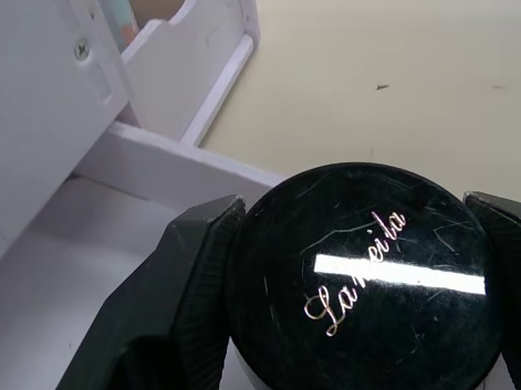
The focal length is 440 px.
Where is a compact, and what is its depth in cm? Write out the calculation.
Position in the image: (366, 286)
Edges: (227, 307), (495, 282)
Span in the image = sqrt((495 - 227)**2 + (307 - 282)**2) = 269 px
True span ~ 4.6 cm
Distance from the camera = focal length * true span / span in the image = 440 * 4.6 / 269 = 7.5 cm
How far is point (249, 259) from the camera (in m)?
0.077
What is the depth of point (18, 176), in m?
0.099
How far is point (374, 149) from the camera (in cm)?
20.2
